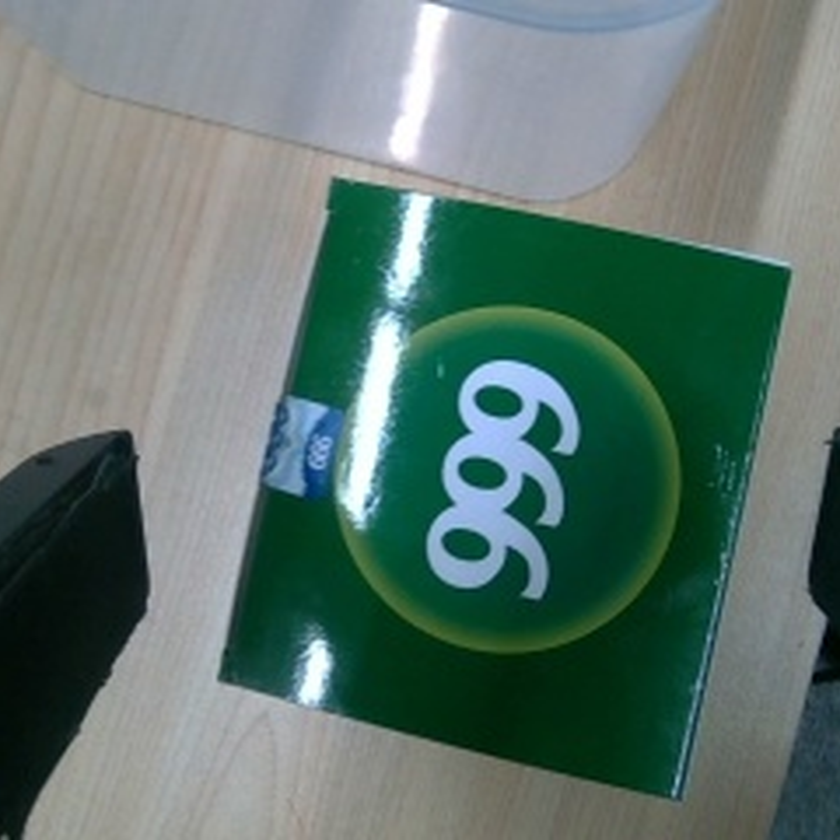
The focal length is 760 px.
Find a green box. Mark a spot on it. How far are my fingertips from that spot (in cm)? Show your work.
Where the fingertips would meet: at (464, 470), depth ≈ 11.4 cm
Green box: at (509, 456), depth ≈ 11.9 cm
Forward = object depth - fingertip depth = 11.9 - 11.4 = 0.5 cm
Right of the fingertips ≈ 0.8 cm
Down from the fingertips ≈ -0.2 cm
Total distance = √(forward² + right² + down²) = √(0.5² + 0.8² + (-0.2)²) = 1.0 cm
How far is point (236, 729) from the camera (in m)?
0.20
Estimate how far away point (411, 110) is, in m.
0.17
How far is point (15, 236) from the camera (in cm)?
21.0
